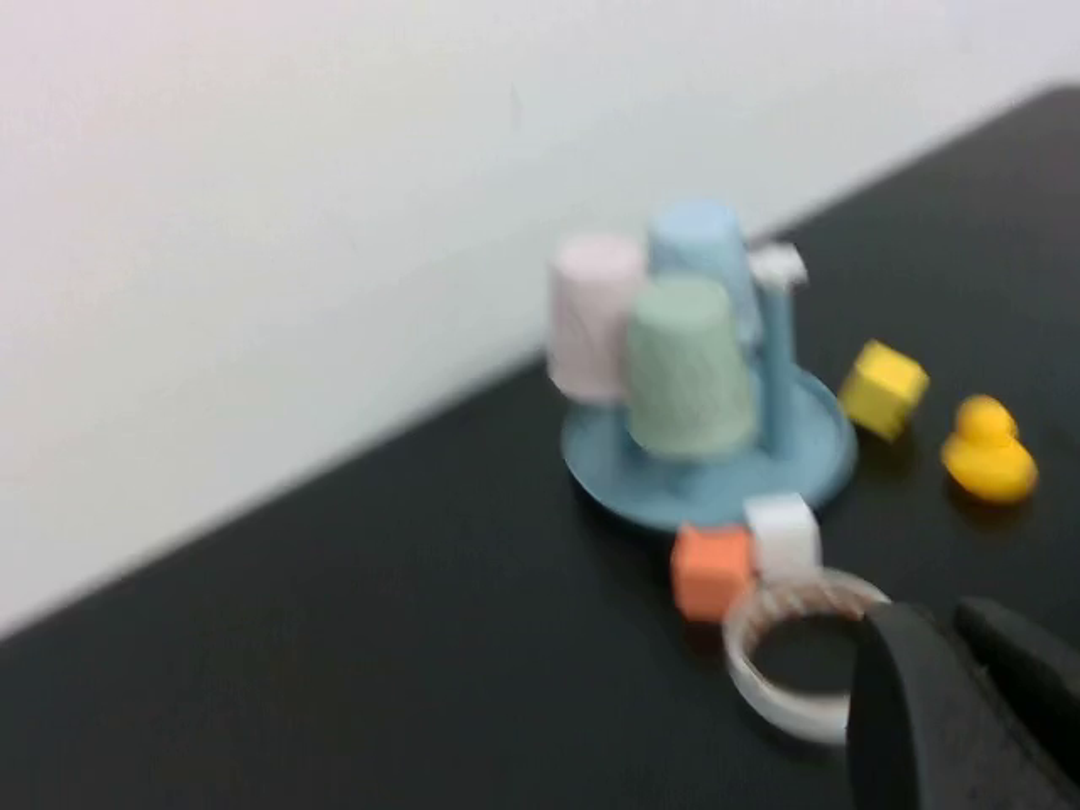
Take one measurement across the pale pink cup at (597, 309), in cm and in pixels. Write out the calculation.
Real span ≈ 11.3 cm
Endpoints: (595, 404), (599, 233)
Span in the image = √((599 - 595)² + (404 - 233)²) = 171 px
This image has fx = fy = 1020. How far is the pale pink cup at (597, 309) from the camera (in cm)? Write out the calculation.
Distance = focal length × real span / span in the image = 1020 × 11.3 / 171 = 67.4 cm
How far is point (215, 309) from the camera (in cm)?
66.2
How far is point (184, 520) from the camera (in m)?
0.710
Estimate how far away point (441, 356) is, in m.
0.796
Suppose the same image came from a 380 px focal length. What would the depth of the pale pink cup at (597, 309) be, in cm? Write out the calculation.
Distance = focal length × real span / span in the image = 380 × 11.3 / 171 = 25.1 cm
